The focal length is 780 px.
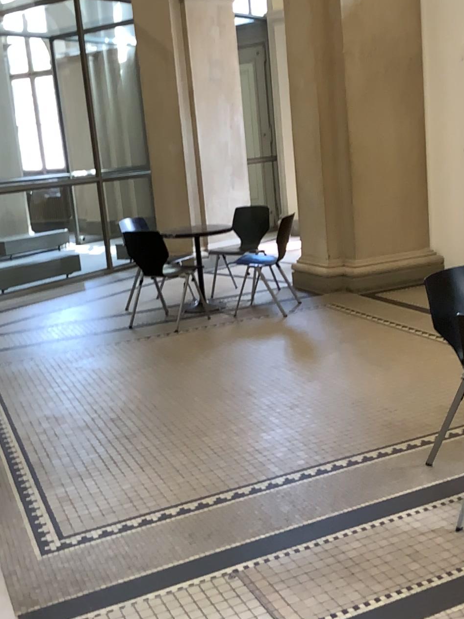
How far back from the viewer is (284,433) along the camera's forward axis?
3.87 metres

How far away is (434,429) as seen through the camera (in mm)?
3739

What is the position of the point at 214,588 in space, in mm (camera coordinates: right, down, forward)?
(-58, 912, 2591)

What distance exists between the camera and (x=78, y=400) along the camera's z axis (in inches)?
184

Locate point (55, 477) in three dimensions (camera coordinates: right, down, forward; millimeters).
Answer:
(-796, 760, 3580)

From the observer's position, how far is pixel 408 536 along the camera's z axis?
2.78 m

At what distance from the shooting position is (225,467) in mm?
3563

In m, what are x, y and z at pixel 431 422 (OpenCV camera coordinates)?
(0.99, 0.56, 3.86)

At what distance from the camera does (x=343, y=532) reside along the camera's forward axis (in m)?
2.86

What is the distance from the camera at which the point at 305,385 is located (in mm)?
4538

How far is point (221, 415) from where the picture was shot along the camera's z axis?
4.20m

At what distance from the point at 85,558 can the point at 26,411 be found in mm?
1807

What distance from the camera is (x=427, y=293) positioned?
132 inches
